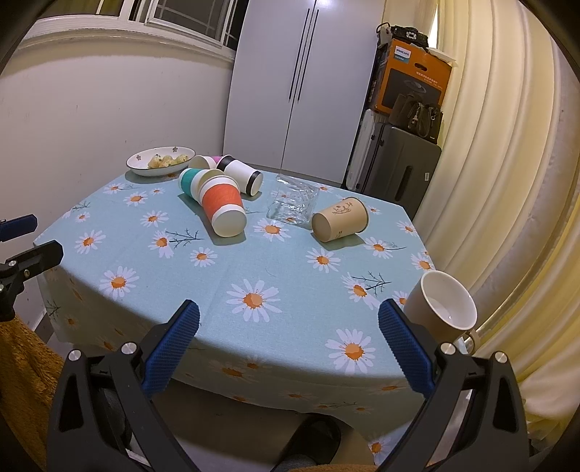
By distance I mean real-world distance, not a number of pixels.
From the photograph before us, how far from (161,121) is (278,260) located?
1.014 m

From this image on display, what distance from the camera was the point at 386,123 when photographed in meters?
1.033

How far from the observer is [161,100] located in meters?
0.781

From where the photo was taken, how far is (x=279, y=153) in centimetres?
162.2

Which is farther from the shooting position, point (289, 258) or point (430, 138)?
point (430, 138)

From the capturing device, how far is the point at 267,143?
1.587 meters

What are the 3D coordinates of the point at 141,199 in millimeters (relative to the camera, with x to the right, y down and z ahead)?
(-307, -88, 391)

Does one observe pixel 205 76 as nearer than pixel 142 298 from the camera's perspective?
No

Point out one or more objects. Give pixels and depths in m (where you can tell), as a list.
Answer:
- clear glass (294, 203)
- beige mug (444, 309): 0.255 m

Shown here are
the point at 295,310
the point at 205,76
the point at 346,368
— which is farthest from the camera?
the point at 205,76

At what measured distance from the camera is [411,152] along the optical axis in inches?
39.20

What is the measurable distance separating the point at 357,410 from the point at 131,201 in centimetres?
57.2

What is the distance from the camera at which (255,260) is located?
0.316 m

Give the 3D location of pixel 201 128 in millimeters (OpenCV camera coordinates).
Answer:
(-571, -750, 1265)

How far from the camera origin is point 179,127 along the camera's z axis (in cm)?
102.7

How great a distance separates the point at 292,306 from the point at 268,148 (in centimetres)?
157.3

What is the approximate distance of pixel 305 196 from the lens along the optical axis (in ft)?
1.302

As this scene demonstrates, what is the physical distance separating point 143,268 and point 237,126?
62.50 inches
